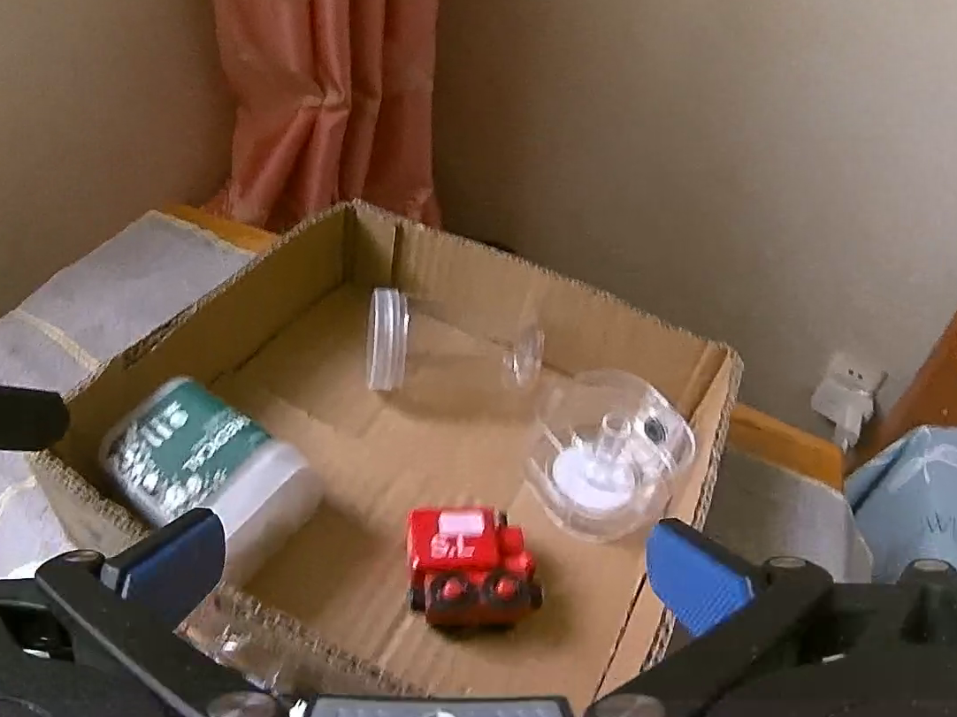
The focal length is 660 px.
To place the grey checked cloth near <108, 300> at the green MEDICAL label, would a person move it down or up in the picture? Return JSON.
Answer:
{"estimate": "down"}
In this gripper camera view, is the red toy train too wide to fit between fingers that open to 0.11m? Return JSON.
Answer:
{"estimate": false}
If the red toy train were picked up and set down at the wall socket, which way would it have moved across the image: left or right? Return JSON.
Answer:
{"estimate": "right"}
